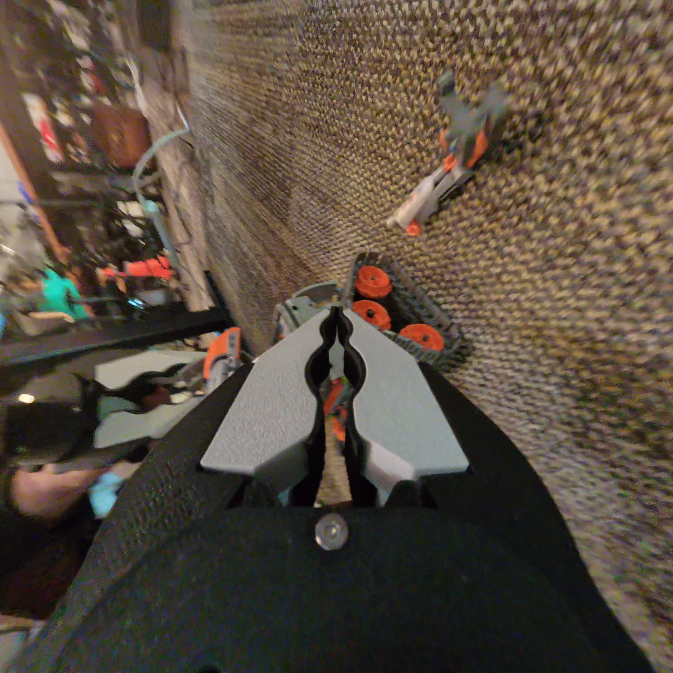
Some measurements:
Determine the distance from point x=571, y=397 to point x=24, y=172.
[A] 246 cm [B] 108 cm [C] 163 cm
[A]
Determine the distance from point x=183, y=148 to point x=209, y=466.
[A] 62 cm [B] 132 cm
[B]
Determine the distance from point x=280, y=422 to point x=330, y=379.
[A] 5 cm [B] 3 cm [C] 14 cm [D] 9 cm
[C]
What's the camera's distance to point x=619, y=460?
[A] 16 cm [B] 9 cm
[A]
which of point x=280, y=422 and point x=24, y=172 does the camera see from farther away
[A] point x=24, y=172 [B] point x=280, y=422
[A]
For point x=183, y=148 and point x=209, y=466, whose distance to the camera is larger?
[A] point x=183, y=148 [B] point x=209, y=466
[A]
